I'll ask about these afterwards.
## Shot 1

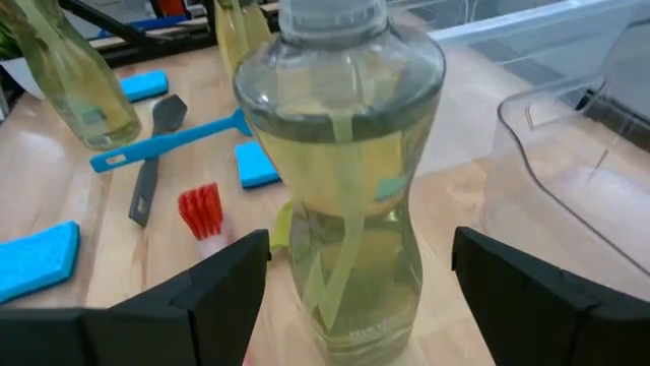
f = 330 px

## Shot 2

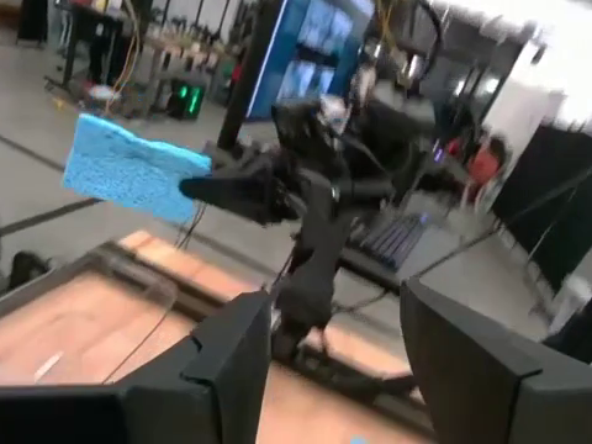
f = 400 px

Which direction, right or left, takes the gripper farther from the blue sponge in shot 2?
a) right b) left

a

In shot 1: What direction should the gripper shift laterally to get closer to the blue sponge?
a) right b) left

b

